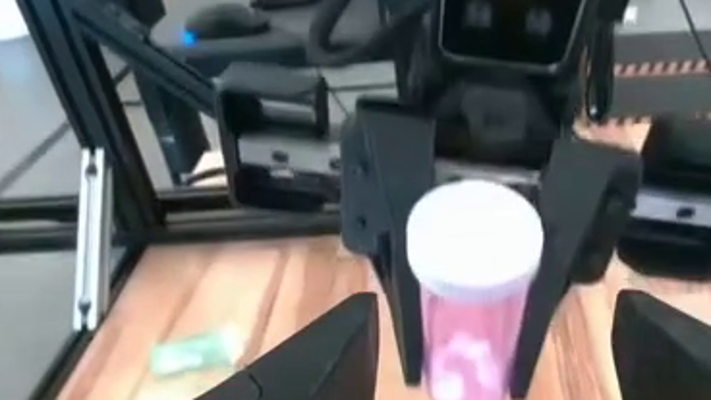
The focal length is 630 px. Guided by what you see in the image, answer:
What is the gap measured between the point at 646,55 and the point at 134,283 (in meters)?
2.802

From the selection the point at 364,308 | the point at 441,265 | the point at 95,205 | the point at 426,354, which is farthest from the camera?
the point at 95,205

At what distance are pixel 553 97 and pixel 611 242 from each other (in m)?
0.052

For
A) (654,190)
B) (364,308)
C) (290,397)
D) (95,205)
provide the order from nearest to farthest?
1. (290,397)
2. (364,308)
3. (654,190)
4. (95,205)

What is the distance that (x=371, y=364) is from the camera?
0.098 meters

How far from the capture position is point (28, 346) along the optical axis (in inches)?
23.51

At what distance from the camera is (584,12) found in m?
0.179

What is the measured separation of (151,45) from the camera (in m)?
0.524

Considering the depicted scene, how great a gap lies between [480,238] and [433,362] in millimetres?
42

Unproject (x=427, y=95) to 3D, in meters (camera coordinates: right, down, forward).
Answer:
(0.025, -0.035, 0.212)

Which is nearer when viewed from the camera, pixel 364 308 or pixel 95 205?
pixel 364 308

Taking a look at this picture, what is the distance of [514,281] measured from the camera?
0.114 meters

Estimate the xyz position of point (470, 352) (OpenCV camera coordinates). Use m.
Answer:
(0.026, 0.034, 0.135)

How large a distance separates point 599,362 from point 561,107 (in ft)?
0.939

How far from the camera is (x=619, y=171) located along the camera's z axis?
0.177m

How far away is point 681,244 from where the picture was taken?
217mm

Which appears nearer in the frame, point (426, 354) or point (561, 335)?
point (426, 354)

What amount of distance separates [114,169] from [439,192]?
1.693 ft

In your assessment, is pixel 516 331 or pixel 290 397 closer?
pixel 290 397

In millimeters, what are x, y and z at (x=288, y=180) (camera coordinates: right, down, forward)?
(-23, -7, 234)

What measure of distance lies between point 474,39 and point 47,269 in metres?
0.630

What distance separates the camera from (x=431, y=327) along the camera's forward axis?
13.5 cm

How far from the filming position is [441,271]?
0.379 ft
